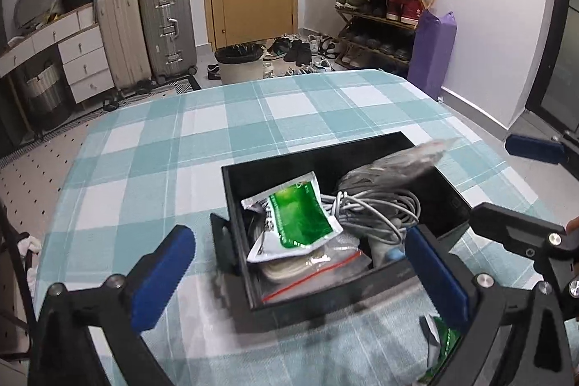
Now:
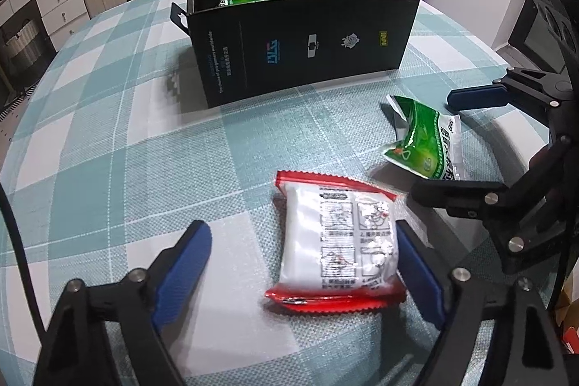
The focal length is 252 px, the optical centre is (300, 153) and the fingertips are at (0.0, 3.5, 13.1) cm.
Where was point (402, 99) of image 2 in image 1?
[438, 320]
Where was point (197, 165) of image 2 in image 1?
out of view
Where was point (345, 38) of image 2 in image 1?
[399, 273]
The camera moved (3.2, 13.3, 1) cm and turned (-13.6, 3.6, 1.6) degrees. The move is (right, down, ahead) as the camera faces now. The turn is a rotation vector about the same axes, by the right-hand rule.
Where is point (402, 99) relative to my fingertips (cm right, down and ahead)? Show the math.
Same point in image 1: (438, 320)
Lens distortion: too large to triangulate
Depth by eye ≈ 17.1 cm
Right of the camera ≈ 7.5 cm
Down from the camera ≈ -4.0 cm
From the fingertips = (right, down, depth) − fingertips = (7.5, -4.0, 17.1) − (0.0, 3.5, 13.1) = (7.5, -7.5, 4.0) cm
If I closed now, would that point be between the fingertips? no
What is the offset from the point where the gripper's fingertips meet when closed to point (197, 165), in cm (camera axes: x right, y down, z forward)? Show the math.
Same point in image 1: out of view, so can't triangulate
Depth by eye ≈ 14.6 cm
Right of the camera ≈ -6.4 cm
Down from the camera ≈ 0.7 cm
From the fingertips = (right, down, depth) − fingertips = (-6.4, 0.7, 14.6) − (0.0, 3.5, 13.1) = (-6.4, -2.8, 1.5) cm
If I closed now, would that point be between the fingertips? no
